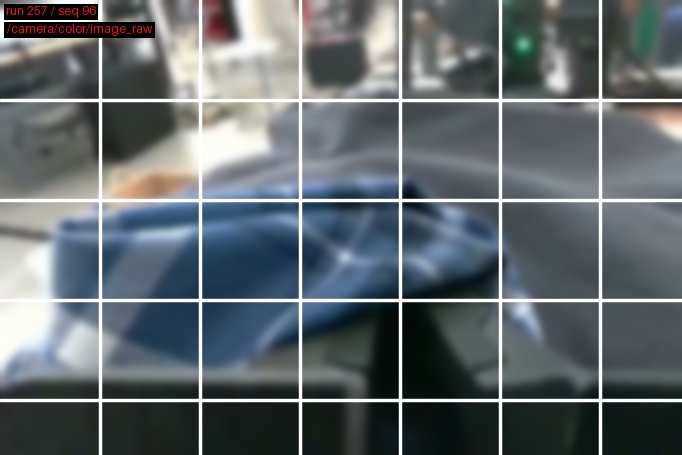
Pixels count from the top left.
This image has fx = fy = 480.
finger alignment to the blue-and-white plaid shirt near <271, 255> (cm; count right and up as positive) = [-2.4, 1.5]
